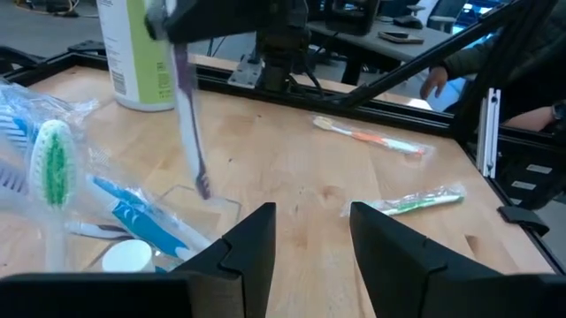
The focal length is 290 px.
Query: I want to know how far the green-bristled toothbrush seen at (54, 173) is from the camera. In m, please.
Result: 0.096 metres
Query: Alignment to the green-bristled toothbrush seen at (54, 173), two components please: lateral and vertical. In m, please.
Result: 0.088 metres left, then 0.019 metres up
